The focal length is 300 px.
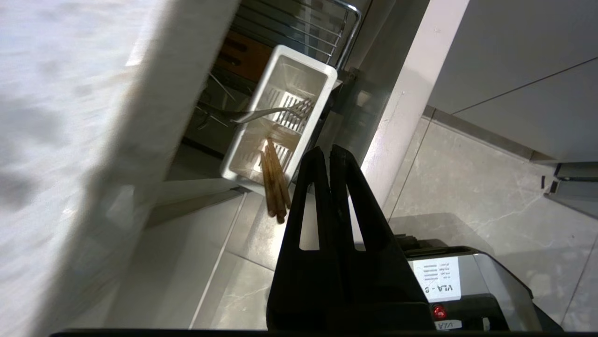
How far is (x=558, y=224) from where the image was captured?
918 millimetres

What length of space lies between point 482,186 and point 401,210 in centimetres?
25.7

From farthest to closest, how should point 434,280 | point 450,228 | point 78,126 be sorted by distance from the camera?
point 450,228, point 434,280, point 78,126

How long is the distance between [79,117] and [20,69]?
23 millimetres

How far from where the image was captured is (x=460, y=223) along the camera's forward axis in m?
0.930

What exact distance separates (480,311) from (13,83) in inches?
33.97

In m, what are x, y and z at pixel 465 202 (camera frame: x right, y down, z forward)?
(0.519, 0.090, 0.919)

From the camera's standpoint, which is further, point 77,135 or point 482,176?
point 482,176

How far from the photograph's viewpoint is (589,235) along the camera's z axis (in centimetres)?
92.1

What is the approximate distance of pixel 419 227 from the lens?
0.934m

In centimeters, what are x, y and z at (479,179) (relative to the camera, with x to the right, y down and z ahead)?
(55.6, 1.9, 90.7)

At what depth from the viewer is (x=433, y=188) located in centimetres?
91.9

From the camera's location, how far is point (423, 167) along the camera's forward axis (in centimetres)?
91.2

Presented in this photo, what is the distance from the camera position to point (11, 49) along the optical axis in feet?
0.301

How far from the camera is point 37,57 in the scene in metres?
0.092

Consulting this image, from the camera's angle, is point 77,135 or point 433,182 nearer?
point 77,135
